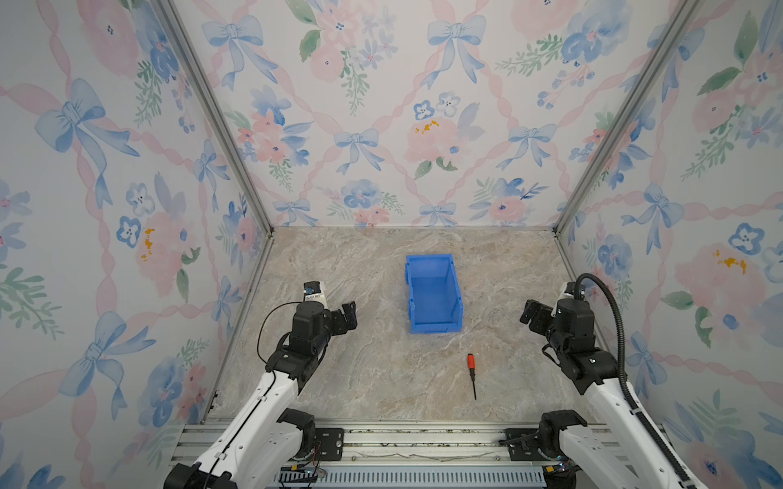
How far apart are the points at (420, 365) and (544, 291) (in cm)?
50.2
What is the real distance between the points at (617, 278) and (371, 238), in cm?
83.2
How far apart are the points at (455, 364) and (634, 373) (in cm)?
51.1
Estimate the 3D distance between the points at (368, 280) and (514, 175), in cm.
63.2
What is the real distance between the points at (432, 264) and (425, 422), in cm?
52.8
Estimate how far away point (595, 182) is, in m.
1.044
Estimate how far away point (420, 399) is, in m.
0.827
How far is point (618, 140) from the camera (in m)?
0.927
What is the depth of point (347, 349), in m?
0.916
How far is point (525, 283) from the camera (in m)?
1.065
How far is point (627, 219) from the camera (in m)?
0.902
